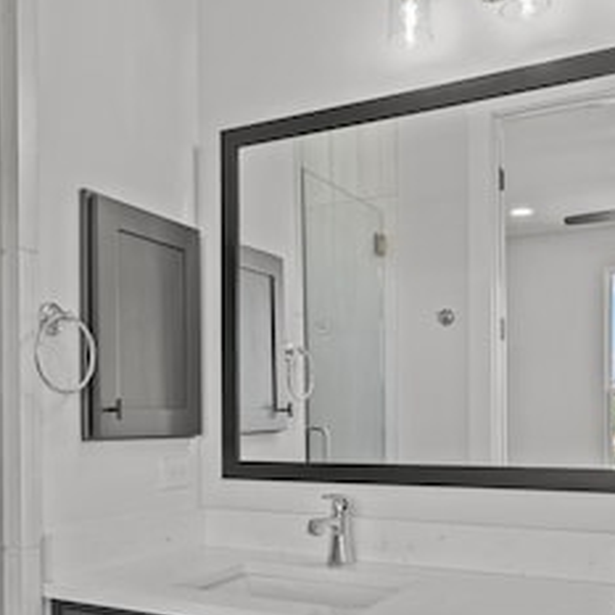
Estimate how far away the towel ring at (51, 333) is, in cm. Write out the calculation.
Edges: (59, 303), (59, 394)
Physical size ≈ 19.9 cm
Size in the image = 394 - 303 = 91 px
Focal length ≈ 860 px
Depth = focal length · physical size / size in the image = 860 · 19.9 / 91 = 188.1 cm
